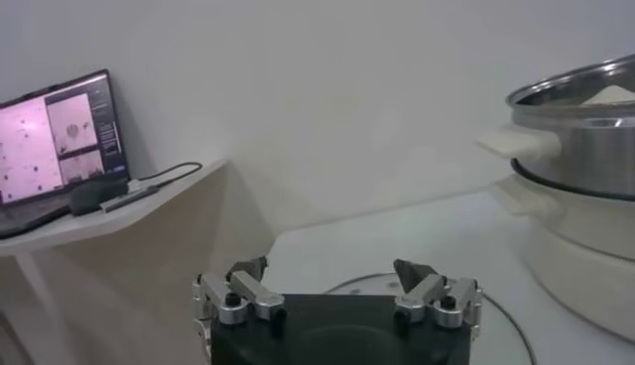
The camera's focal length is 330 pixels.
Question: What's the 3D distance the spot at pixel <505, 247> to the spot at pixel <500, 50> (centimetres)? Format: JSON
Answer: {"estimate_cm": 36.8}

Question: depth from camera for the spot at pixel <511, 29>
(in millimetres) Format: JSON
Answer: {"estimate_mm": 585}

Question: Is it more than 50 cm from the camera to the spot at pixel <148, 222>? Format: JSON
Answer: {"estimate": true}

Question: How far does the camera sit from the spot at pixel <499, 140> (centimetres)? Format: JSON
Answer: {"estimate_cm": 32.4}

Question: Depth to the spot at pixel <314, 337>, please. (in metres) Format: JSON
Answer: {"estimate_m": 0.133}

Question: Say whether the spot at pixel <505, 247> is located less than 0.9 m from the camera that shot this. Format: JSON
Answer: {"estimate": true}

